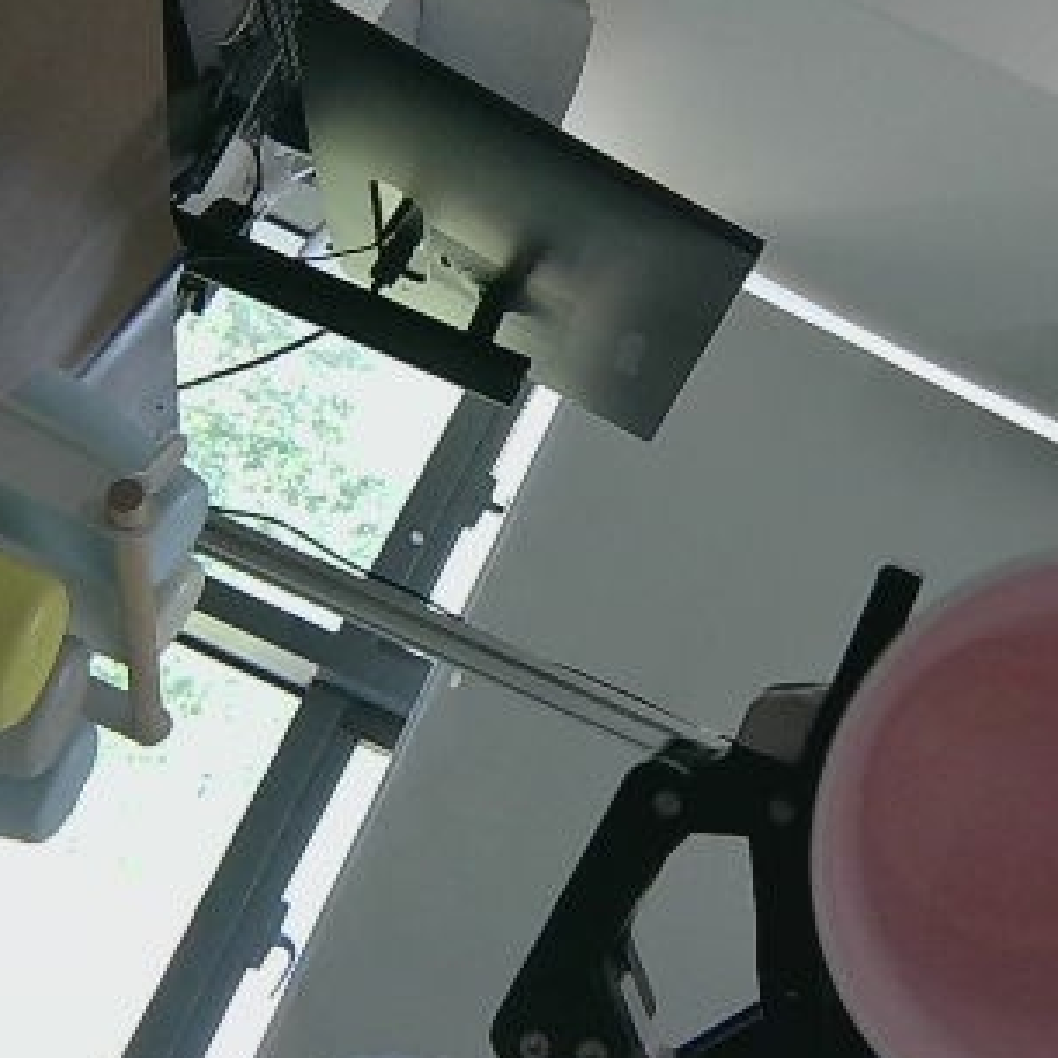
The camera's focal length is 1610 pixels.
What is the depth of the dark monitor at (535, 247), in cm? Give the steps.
Physical size ≈ 31.5 cm
Endpoints: (306, 122), (707, 342)
Size in the image = sqrt((707 - 306)^2 + (342 - 122)^2) = 457 px
Distance from the camera = focal length * physical size / size in the image = 1610 * 31.5 / 457 = 111.0 cm
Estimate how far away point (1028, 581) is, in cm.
25.1
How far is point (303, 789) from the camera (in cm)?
262.9
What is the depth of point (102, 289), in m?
0.955
